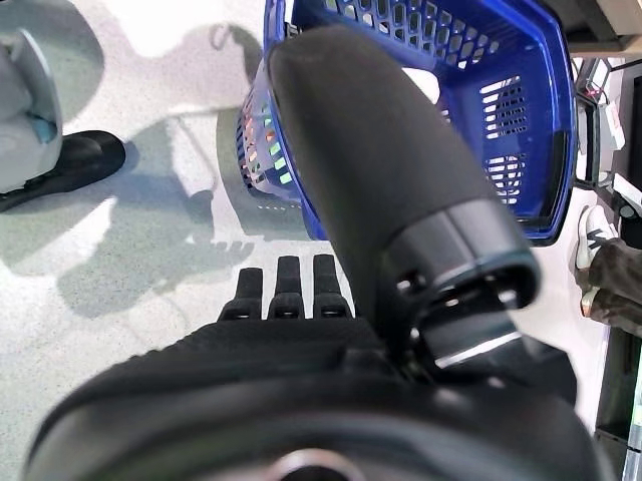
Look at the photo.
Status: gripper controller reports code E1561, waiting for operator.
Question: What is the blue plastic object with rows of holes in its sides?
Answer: It is a blue plastic basket.

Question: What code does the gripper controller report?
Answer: The gripper controller reports code E1561.

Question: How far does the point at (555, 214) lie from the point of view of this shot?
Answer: ~16.5 inches

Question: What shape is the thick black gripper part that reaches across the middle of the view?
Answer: It is long with a rounded end, like a thumb.

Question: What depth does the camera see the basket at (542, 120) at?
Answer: ~18.1 inches

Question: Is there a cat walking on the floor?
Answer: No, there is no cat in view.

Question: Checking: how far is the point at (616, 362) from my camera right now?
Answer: ~54.9 inches

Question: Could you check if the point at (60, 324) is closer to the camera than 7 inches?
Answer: No

